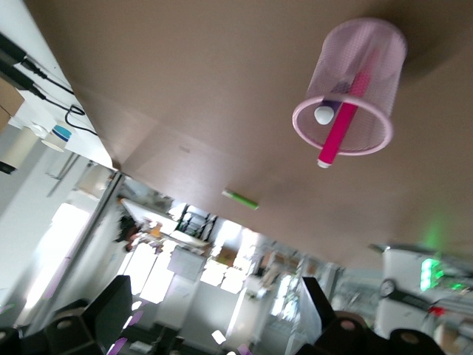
<question>Measure longest side of the holder. I need it in millimetres. A rough figure will do.</question>
<answer>That's around 125 mm.</answer>
<question>need width of the holder
I need it in millimetres. A rough figure will do.</question>
<answer>I'd say 76 mm.</answer>
<question>How far away does the magenta pen seen at (341, 126) sit from the point where this was shot (millimetres)? A rough figure will do.</question>
<answer>Somewhere near 270 mm.</answer>
<question>Give the depth of the purple pen seen at (332, 109) relative to the camera. I need it in millimetres. A rough figure will do.</question>
<answer>Depth: 239 mm.</answer>
<question>What is the distance between the camera and the holder (millimetres)? A rough figure will do.</question>
<answer>258 mm.</answer>
